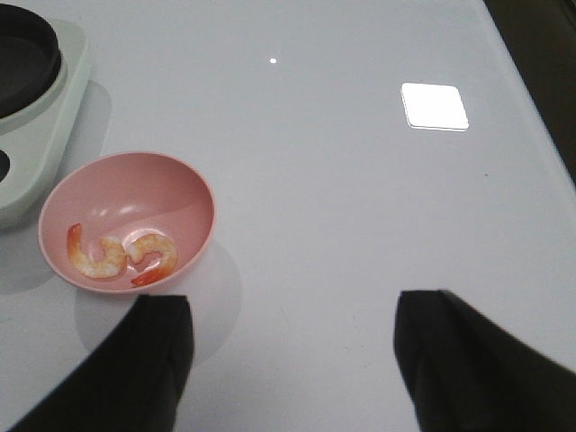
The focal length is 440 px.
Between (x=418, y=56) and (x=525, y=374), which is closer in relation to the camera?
(x=525, y=374)

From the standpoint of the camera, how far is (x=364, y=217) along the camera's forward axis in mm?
445

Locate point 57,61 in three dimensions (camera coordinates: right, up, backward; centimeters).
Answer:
(-21.8, 13.7, -42.7)

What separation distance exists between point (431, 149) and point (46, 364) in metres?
0.428

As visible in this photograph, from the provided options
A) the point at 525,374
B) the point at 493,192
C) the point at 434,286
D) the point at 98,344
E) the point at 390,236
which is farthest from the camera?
the point at 493,192

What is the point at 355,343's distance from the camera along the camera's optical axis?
373mm

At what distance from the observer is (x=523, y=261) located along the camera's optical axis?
1.425 ft

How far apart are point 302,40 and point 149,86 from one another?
21.6 cm

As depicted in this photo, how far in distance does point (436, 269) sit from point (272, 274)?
0.156 metres

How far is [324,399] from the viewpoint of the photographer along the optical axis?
34.7cm

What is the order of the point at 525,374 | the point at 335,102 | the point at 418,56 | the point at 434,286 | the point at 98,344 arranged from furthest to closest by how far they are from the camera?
the point at 418,56
the point at 335,102
the point at 434,286
the point at 98,344
the point at 525,374

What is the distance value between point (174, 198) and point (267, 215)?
0.091 m

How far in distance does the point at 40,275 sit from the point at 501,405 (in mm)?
391

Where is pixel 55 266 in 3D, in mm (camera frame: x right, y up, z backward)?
(-166, -44, -322)

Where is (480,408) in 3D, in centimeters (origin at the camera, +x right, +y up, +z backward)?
(3.4, -3.6, -7.9)

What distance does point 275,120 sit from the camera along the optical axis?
0.510 m

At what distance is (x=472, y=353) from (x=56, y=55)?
1.496ft

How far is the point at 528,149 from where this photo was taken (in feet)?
1.707

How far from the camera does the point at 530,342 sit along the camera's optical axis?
1.271 feet

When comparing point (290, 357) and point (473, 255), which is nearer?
point (290, 357)

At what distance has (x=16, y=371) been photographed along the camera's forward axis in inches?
13.25

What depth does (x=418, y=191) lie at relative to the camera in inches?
18.51

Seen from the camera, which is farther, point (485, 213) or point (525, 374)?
point (485, 213)
